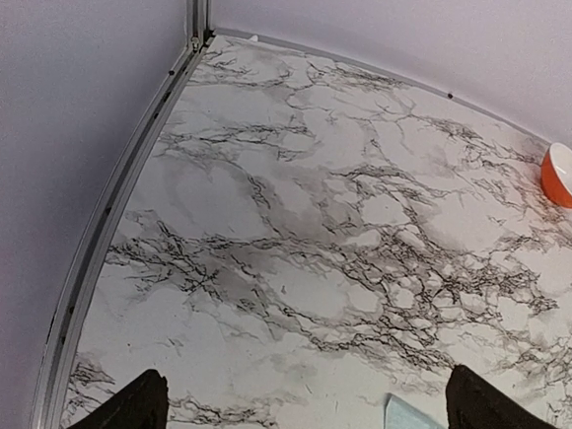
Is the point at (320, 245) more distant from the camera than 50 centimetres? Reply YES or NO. NO.
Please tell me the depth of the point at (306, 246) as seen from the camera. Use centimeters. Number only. 32.3
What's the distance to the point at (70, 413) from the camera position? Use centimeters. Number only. 21.5
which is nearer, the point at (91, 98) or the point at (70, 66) point at (70, 66)
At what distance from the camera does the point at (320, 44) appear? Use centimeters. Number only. 48.7
